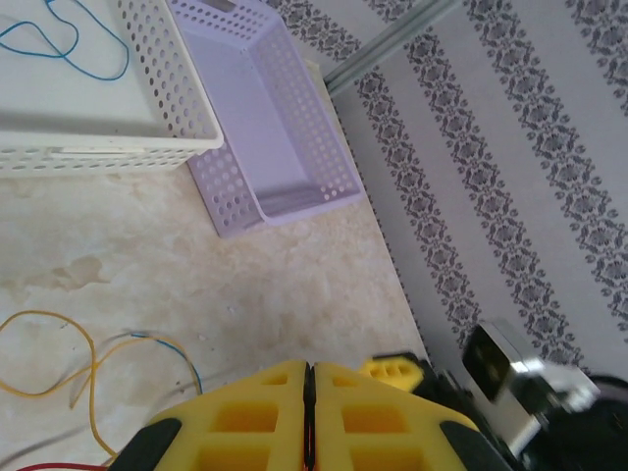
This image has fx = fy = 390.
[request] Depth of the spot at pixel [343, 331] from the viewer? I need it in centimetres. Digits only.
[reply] 57.4
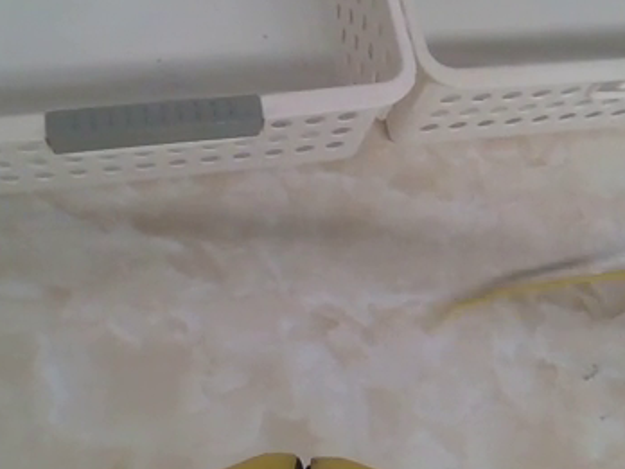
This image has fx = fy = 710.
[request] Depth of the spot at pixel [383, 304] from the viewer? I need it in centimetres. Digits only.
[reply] 33.5
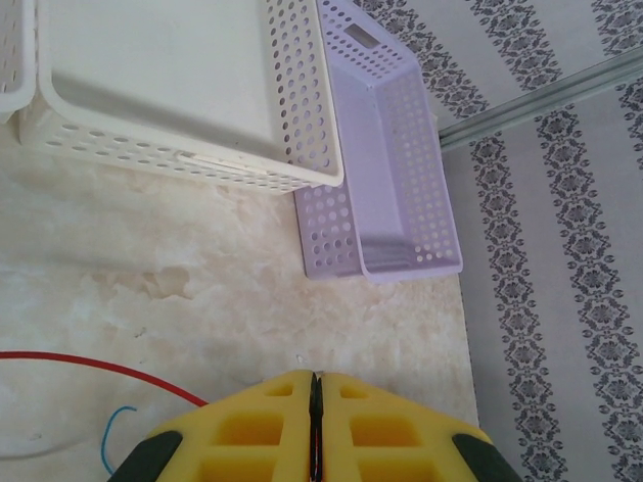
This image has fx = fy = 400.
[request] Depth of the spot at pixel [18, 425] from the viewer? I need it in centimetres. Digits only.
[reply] 22.5
